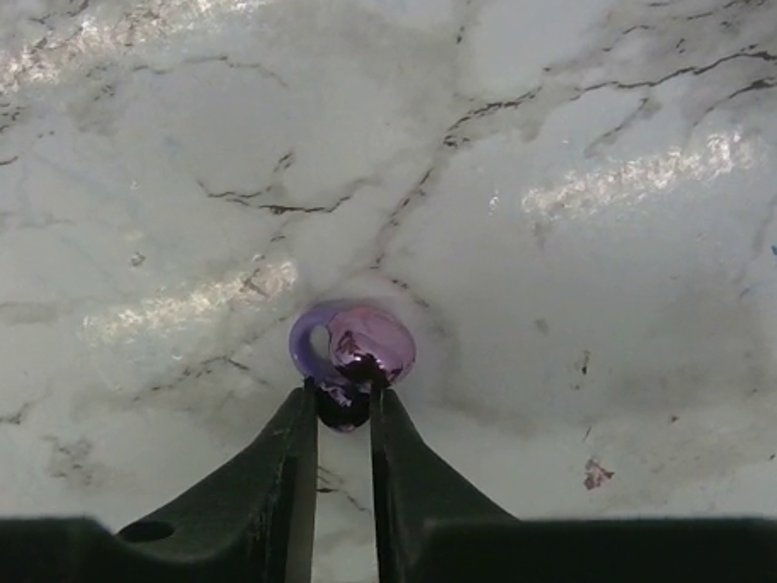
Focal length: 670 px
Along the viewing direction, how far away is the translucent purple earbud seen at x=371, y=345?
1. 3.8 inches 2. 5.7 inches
2. 5.7 inches
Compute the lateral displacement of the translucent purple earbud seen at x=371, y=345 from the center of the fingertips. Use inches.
right 0.2 inches
